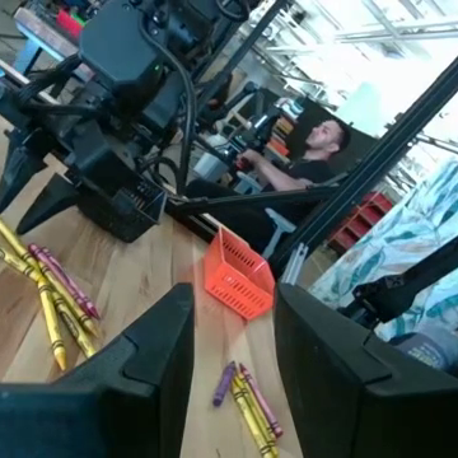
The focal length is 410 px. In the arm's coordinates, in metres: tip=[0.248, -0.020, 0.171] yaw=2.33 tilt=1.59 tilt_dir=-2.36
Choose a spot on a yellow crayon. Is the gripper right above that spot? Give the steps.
Yellow crayon: at (52, 322)
Where the gripper would land: below the picture
Gap right in the picture ≈ -0.030 m
Gap up in the picture ≈ 0.202 m
Picture right, in the arm's axes = (cos(yaw), sin(yaw)) = (cos(2.33), sin(2.33)) = (-0.688, 0.725)
Picture up, in the arm's axes = (-sin(yaw), cos(yaw)) = (-0.725, -0.688)
Move = gap right · picture right + gap up · picture up = -0.030 · (-0.688, 0.725) + 0.202 · (-0.725, -0.688) = (-0.126, -0.161) m
New position = tip + move = (0.248, -0.020) + (-0.126, -0.161) = (0.122, -0.181) m
Distance to move = √((-0.126)² + (-0.161)²) = 0.204 m
Lined up (within 0.02 m)? 0.204 ≥ 0.02, so no
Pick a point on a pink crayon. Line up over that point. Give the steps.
Pink crayon: at (244, 373)
Where the gripper would land: below the picture
Gap right in the picture ≈ 0.189 m
Gap up in the picture ≈ 0.309 m
Picture right, in the arm's axes = (cos(yaw), sin(yaw)) = (cos(2.33), sin(2.33)) = (-0.688, 0.725)
Picture up, in the arm's axes = (-sin(yaw), cos(yaw)) = (-0.725, -0.688)
Move = gap right · picture right + gap up · picture up = 0.189 · (-0.688, 0.725) + 0.309 · (-0.725, -0.688) = (-0.354, -0.076) m
New position = tip + move = (0.248, -0.020) + (-0.354, -0.076) = (-0.106, -0.096) m
Distance to move = √((-0.354)² + (-0.076)²) = 0.362 m
Lined up to begin with (within 0.02 m)? 0.362 ≥ 0.02, so no
